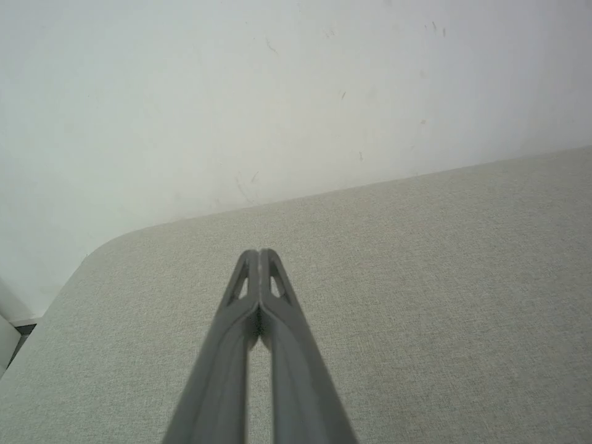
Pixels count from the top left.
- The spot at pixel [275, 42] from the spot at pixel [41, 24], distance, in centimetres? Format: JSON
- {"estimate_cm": 39.5}
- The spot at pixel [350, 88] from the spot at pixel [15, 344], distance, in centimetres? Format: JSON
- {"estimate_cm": 115.4}
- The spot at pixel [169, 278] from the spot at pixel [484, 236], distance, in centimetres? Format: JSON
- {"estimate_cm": 38.0}
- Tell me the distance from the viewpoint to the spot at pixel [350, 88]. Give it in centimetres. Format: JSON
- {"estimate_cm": 56.1}
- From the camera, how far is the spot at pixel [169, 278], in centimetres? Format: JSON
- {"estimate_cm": 38.9}
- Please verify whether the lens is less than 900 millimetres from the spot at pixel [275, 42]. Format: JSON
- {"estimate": true}
